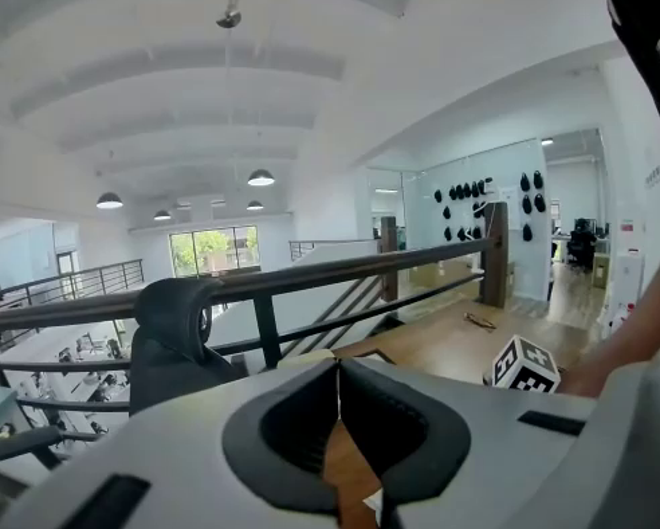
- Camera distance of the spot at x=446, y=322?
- 721 millimetres
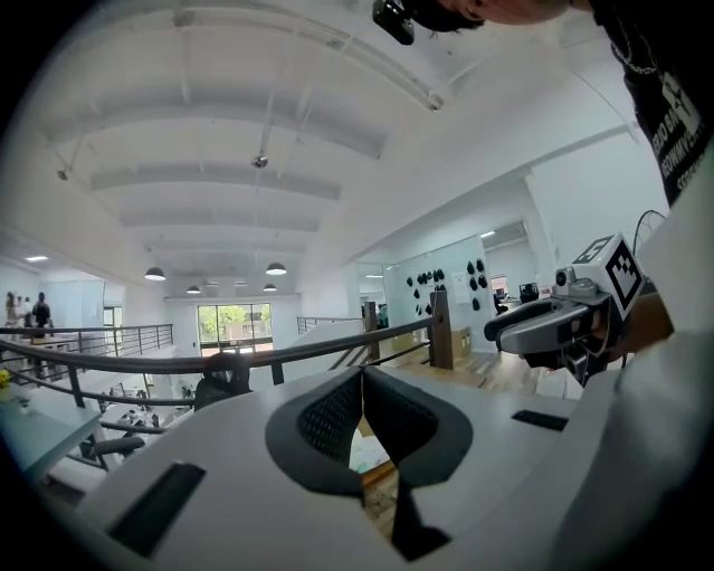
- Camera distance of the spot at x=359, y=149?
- 2116 millimetres
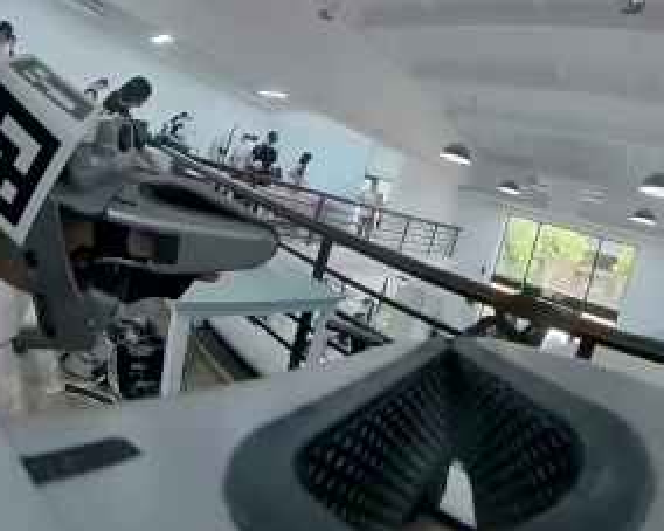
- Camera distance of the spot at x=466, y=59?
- 4138 millimetres
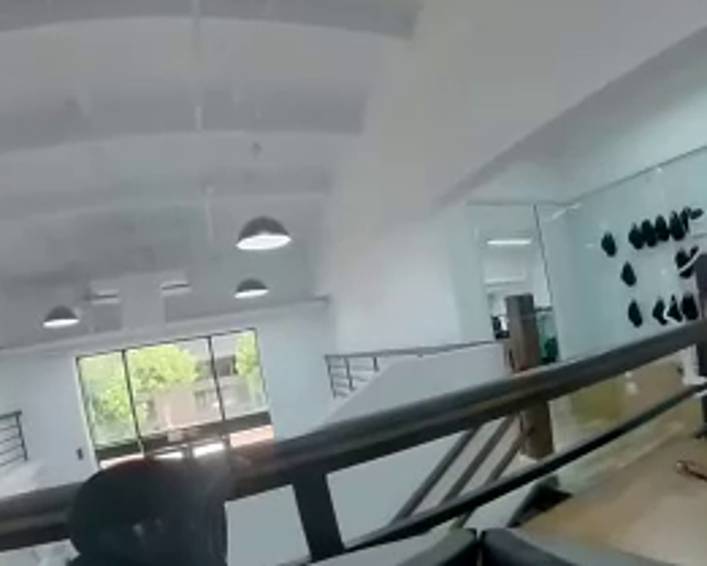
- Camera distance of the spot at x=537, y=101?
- 2043 millimetres
